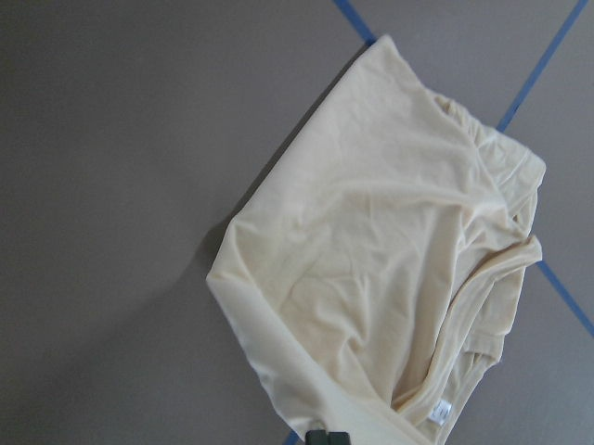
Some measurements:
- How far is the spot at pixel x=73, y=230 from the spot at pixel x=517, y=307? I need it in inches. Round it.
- ~16 in
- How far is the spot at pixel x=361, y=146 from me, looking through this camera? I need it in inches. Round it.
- ~13 in
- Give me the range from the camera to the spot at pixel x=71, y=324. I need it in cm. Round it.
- ~27 cm
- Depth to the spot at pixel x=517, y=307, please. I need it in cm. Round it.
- ~44 cm
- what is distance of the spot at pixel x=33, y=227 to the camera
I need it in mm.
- ~252 mm
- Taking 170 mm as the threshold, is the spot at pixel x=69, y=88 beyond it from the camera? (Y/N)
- Y
